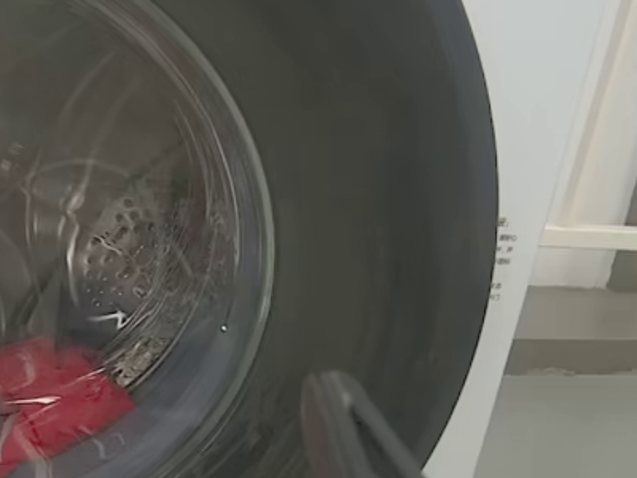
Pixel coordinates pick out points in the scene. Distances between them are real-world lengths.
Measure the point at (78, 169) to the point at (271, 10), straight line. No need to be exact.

Approx. 5 inches

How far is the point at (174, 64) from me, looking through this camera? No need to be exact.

Approx. 14 inches

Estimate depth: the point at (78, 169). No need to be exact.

Approx. 15 inches

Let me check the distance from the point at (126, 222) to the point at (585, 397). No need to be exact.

Approx. 48 inches

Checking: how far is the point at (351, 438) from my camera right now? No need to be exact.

Approx. 3 inches

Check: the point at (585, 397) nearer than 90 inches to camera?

Yes

